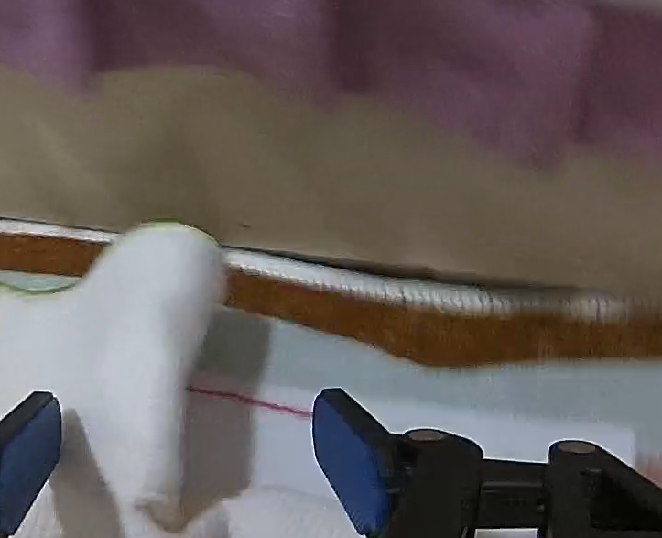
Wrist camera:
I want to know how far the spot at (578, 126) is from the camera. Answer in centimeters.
14 centimeters
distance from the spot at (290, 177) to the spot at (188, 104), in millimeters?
34 millimeters
